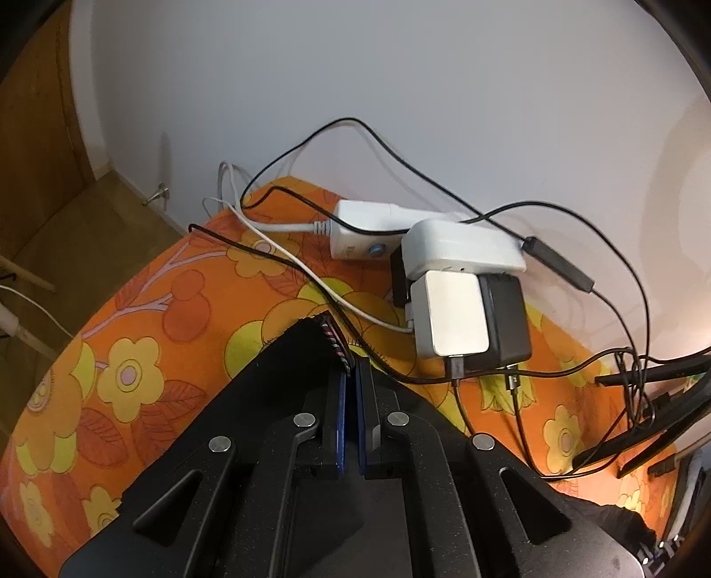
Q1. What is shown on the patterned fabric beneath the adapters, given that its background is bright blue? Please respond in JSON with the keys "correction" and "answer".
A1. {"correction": "The background of the fabric is orange, not bright blue.", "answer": "Flowers and leaves are shown on the fabric."}

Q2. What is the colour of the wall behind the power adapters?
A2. White or pale grey

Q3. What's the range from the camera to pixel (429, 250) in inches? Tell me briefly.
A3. Roughly 6.3 inches.

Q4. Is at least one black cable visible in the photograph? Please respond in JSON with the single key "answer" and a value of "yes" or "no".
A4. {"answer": "yes"}

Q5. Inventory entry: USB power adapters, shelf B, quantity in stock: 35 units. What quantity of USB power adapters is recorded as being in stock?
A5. 35 units

